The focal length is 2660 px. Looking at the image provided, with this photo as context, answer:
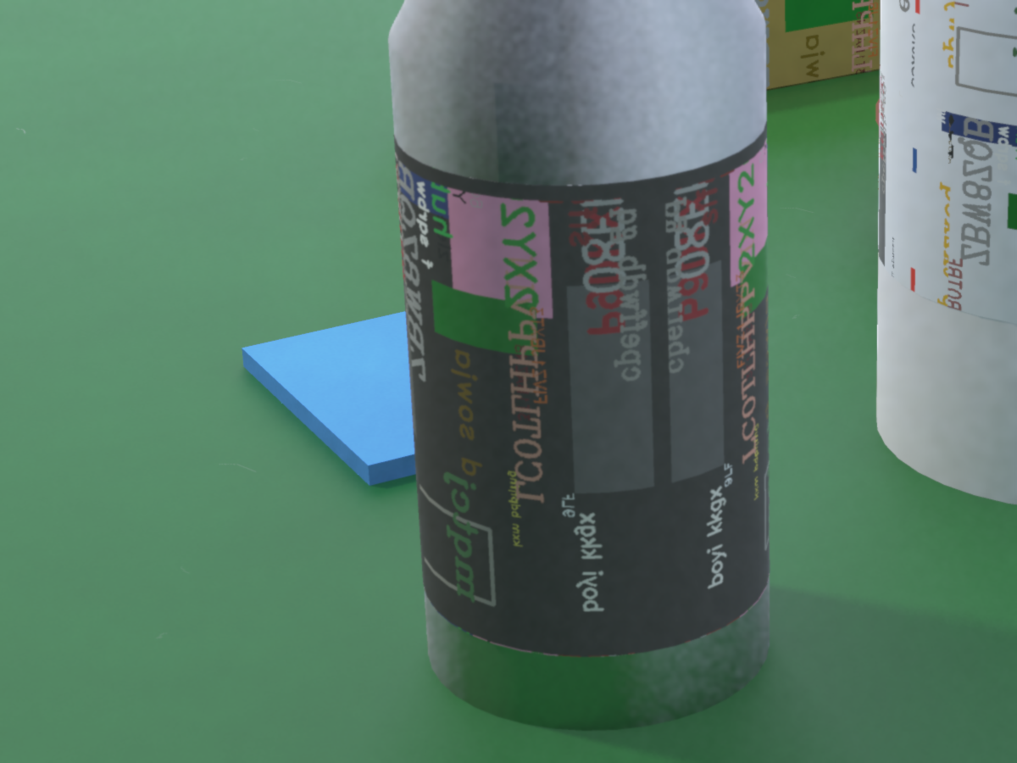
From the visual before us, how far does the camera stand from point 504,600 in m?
0.466

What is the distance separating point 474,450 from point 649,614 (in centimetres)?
4.2

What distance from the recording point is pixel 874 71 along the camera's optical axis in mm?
818

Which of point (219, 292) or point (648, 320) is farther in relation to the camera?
point (219, 292)

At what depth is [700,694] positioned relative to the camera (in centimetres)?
47.4

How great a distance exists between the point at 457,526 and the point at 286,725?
0.049 m

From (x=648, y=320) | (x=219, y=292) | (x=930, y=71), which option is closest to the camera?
(x=648, y=320)

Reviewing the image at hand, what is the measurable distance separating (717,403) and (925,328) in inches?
4.15

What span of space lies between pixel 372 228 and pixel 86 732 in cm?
25.7

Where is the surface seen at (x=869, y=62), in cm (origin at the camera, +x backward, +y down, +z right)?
(-81.5, -9.8, 11.1)

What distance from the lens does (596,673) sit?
0.466m

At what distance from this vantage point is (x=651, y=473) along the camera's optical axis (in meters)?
0.452

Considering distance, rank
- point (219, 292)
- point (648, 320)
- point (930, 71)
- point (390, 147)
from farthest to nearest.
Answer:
point (390, 147), point (219, 292), point (930, 71), point (648, 320)

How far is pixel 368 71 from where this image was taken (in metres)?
0.842

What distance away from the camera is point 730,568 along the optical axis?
0.469 metres

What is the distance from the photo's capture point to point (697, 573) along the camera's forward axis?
46.4 centimetres

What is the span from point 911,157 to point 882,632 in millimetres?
100

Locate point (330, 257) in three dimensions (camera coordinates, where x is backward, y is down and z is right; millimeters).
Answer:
(-692, -32, -46)

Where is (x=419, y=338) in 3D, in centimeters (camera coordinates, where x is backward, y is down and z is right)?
(-46.1, -0.7, -1.5)

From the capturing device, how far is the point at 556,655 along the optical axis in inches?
18.35

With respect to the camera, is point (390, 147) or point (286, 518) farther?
point (390, 147)

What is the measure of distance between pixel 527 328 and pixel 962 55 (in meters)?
0.125
